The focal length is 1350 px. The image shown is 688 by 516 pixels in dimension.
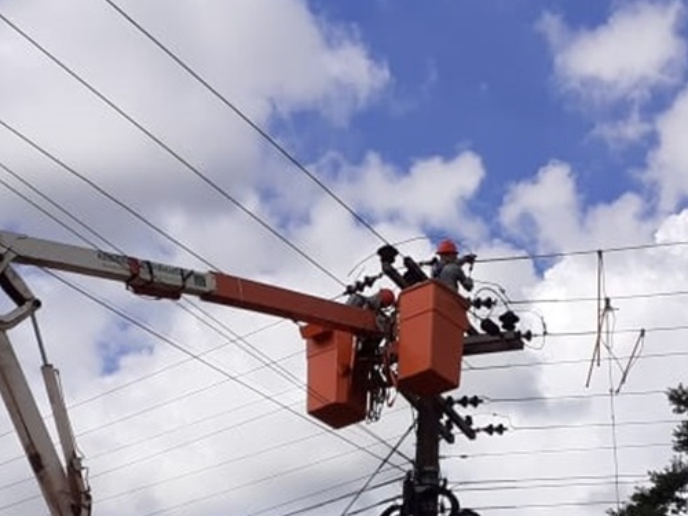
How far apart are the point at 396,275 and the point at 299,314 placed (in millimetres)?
1357

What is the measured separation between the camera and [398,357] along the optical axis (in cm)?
1442

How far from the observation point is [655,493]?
29669mm

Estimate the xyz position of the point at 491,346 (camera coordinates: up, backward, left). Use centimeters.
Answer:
(-102, -1555, -171)

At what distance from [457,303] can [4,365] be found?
15.9ft

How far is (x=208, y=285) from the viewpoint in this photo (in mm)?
14163

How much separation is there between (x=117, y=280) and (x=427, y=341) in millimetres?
3202

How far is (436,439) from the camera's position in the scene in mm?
15127

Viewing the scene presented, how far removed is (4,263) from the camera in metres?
12.4

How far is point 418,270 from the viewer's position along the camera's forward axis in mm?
15309

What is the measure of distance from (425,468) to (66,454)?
14.7ft

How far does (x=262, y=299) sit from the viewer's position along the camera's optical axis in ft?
47.3

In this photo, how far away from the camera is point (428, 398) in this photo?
1506 centimetres

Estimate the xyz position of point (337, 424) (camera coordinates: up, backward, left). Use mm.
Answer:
(-1796, -14622, 65)

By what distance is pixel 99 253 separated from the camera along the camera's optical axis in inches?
533

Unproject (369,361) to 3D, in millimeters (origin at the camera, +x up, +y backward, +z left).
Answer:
(-1126, -14771, -279)

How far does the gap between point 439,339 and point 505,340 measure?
1.46 m
